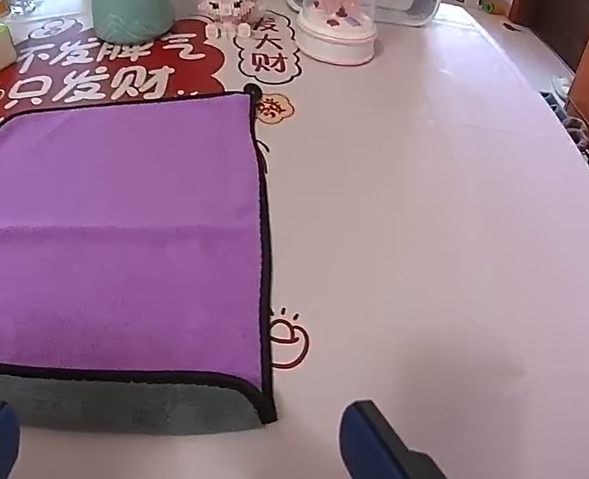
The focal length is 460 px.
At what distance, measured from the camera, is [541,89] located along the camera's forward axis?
2166 millimetres

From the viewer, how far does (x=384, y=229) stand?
38.7cm

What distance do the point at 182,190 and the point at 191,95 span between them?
0.159 metres

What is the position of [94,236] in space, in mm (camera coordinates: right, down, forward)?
(-160, -4, 343)

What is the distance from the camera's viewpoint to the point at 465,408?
0.970 ft

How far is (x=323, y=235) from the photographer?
37.5cm

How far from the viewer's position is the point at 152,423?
0.255m

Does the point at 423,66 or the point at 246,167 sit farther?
the point at 423,66

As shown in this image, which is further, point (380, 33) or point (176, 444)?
point (380, 33)

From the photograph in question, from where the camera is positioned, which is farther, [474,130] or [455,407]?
[474,130]

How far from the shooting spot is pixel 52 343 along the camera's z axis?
0.919ft

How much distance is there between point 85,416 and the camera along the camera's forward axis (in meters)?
0.248

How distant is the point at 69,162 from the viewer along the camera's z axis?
0.393 metres

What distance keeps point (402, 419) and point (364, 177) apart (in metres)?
0.223

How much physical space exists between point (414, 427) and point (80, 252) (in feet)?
0.926

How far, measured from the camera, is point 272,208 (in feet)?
1.266

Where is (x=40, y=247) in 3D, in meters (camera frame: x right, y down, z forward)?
(-0.204, 0.004, 0.329)

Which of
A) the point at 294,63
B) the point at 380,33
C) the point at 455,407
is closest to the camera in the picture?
the point at 455,407

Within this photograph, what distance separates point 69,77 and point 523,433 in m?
0.607

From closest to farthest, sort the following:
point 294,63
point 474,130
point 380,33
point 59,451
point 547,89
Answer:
1. point 59,451
2. point 474,130
3. point 294,63
4. point 380,33
5. point 547,89

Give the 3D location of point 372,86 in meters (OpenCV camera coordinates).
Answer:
(0.101, -0.184, 0.531)

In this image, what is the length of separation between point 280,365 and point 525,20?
344.5cm

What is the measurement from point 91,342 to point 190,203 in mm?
145
